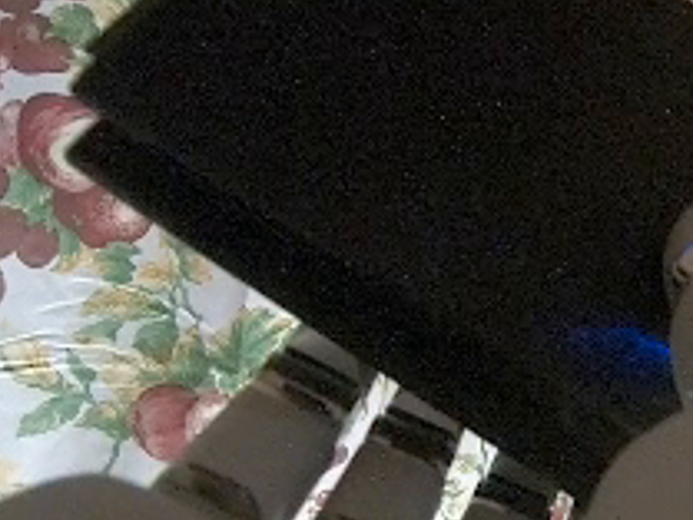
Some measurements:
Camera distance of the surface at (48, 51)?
51.7 centimeters.
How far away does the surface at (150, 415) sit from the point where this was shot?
58.6 centimeters.
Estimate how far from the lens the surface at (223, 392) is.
58.7 centimeters.
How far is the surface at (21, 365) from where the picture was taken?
55.5 centimeters.
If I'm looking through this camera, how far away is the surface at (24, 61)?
51.3 centimeters.
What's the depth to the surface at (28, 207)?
53.1 centimeters.
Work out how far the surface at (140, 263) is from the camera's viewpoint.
57.0 centimeters.
